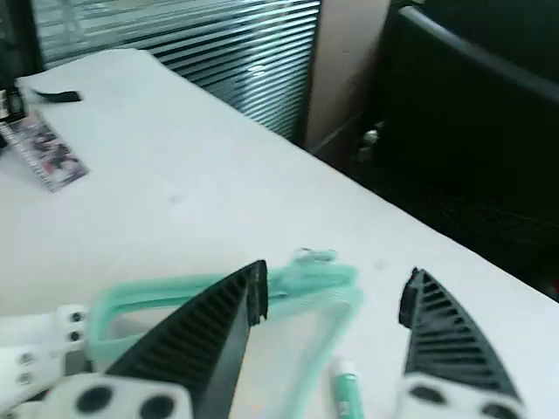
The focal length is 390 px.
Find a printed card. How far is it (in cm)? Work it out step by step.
Pixel: (48, 153)
Opposite edges: (16, 120), (71, 182)
Size in the image = √((71 - 16)² + (182 - 120)²) = 83 px
Physical size ≈ 9.7 cm
Depth = focal length · physical size / size in the image = 390 · 9.7 / 83 = 45.6 cm
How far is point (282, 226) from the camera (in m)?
0.453
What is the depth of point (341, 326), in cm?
38.8
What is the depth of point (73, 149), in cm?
49.1
